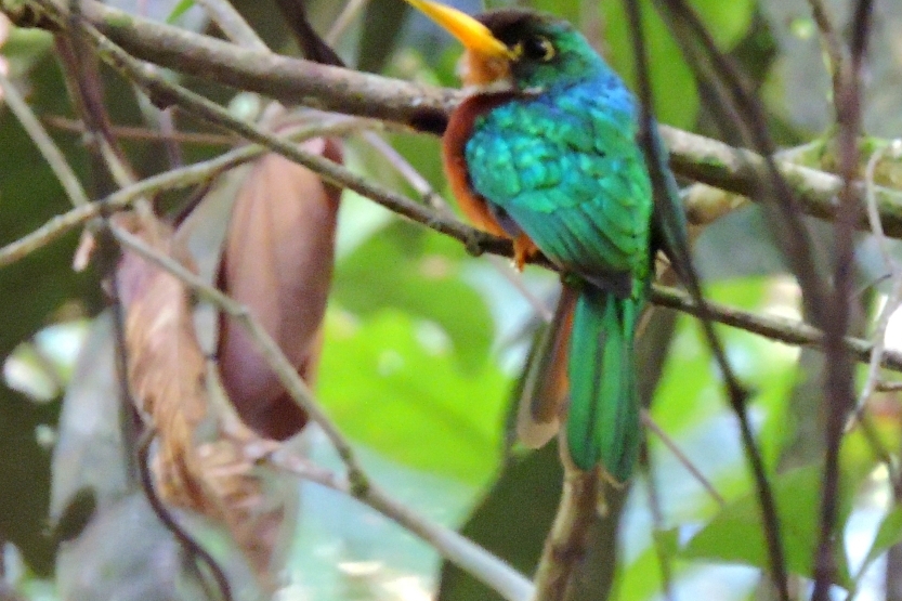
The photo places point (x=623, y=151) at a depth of sixty-seven centimetres.
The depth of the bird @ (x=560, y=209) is sixty-four centimetres.
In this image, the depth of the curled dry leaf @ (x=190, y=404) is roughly sixty-one centimetres.
